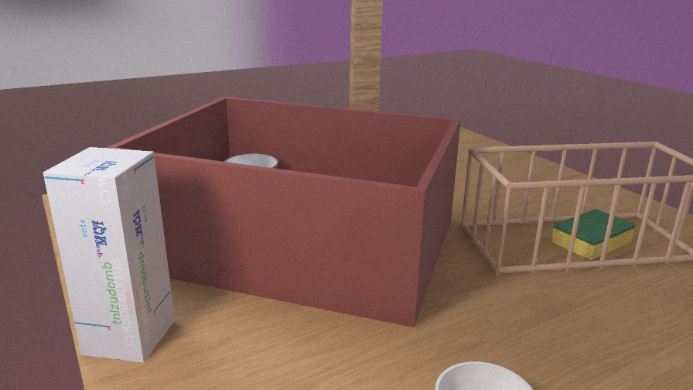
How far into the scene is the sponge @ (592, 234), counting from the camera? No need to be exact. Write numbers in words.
eight hundred ten millimetres
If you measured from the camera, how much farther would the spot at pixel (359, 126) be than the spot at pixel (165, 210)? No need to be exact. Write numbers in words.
one hundred ninety-one millimetres
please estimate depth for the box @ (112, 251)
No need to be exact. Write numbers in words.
five hundred thirty-seven millimetres
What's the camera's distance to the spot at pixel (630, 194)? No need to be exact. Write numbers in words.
one thousand twenty-eight millimetres
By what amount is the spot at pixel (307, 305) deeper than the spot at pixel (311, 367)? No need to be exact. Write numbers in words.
one hundred two millimetres
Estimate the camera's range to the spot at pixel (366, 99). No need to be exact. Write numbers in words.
two thousand one hundred twenty millimetres
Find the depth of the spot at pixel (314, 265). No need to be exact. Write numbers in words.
six hundred sixty-one millimetres
